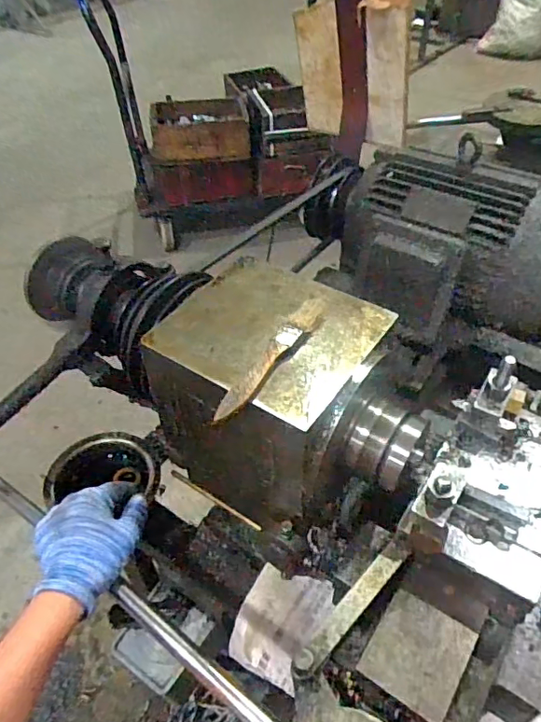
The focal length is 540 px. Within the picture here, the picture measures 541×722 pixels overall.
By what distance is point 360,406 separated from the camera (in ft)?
1.50

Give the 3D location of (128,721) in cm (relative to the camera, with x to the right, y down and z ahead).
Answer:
(-30.4, 77.0, 114.4)

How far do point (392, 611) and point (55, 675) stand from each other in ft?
3.48

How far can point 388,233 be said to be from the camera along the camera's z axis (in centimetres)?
63.8

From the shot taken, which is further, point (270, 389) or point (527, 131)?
point (527, 131)

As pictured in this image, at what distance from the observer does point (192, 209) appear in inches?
92.51

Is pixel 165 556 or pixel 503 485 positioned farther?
pixel 165 556

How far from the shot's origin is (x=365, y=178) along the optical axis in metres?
0.73

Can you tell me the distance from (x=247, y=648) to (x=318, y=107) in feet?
2.80

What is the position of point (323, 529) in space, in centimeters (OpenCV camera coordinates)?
(5.0, 15.9, 50.6)

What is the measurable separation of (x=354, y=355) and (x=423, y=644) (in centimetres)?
23.2

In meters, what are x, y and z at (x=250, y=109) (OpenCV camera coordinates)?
(-0.080, -1.000, 2.131)

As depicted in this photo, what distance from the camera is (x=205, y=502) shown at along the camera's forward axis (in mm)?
663

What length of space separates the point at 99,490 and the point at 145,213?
6.657 feet

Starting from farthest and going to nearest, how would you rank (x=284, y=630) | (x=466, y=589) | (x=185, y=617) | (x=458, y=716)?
(x=185, y=617) → (x=284, y=630) → (x=466, y=589) → (x=458, y=716)

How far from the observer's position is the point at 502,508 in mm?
433

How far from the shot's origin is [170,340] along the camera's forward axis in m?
0.46

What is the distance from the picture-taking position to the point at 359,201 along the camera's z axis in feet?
2.37

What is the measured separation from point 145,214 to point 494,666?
2.22 m

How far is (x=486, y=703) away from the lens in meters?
0.40

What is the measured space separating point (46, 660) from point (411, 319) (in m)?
0.52

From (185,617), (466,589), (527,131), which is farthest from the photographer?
(527,131)

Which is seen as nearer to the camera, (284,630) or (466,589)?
(466,589)
